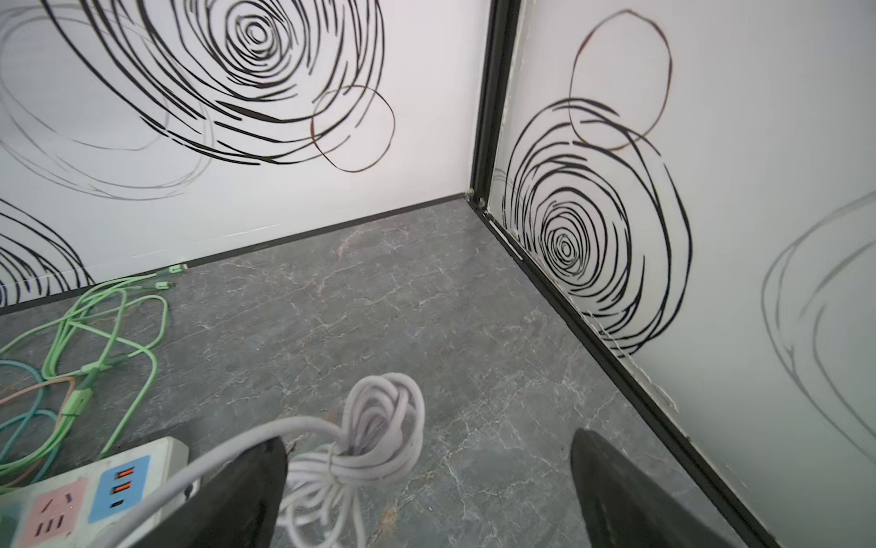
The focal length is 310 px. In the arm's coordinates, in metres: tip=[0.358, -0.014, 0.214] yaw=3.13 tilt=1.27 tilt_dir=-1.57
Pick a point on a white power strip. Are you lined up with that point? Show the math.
White power strip: at (135, 471)
Spot straight below the gripper: (435, 544)
Offset right in the image ≈ -0.240 m
Offset up in the image ≈ 0.041 m
Image right, in the arm's axes = (cos(yaw), sin(yaw)) = (cos(3.13), sin(3.13)) = (-1.000, 0.012)
Image up, in the arm's axes = (-sin(yaw), cos(yaw)) = (-0.012, -1.000)
Move = offset right × image right + offset up × image up = -0.240 × (-1.000, 0.012) + 0.041 × (-0.012, -1.000) = (0.240, -0.044) m
New position = tip + move = (0.358, -0.014) + (0.240, -0.044) = (0.598, -0.058) m
Distance to move = √(0.240² + (-0.044)²) = 0.244 m
Lined up (within 0.02 m)? 0.244 ≥ 0.02, so no
